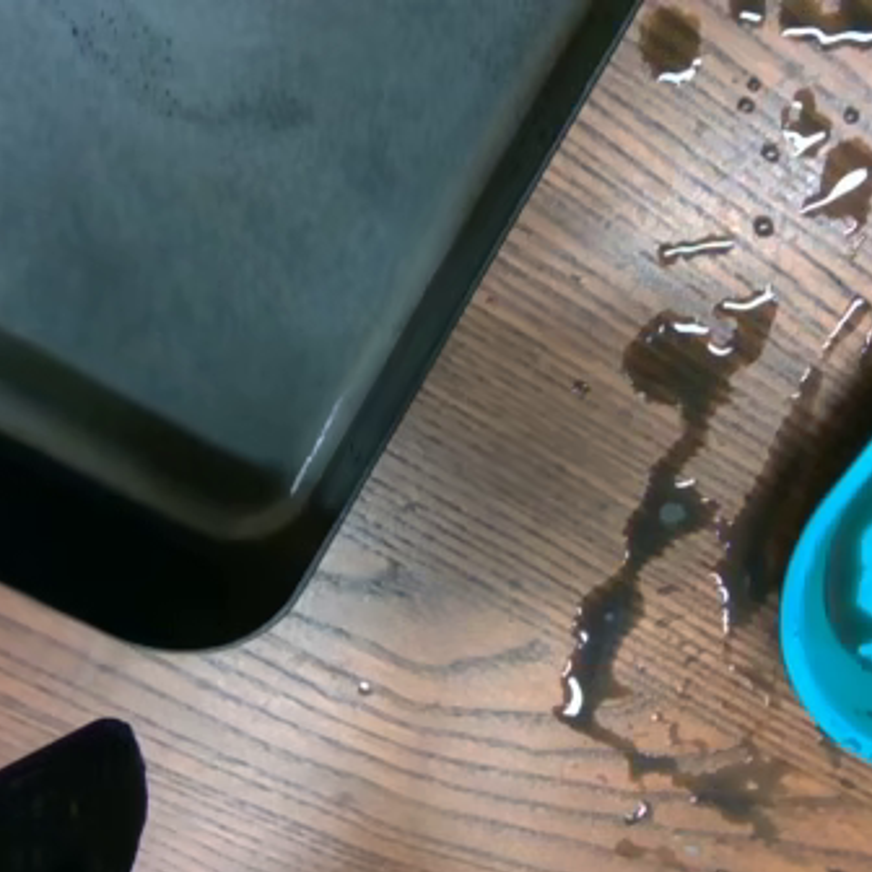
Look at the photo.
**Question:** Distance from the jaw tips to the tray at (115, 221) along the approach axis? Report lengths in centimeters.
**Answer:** 9 cm

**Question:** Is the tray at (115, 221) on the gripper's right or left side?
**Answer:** Left

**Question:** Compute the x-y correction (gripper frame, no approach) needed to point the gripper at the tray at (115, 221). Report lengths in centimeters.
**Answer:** Left 8 cm; up 4 cm

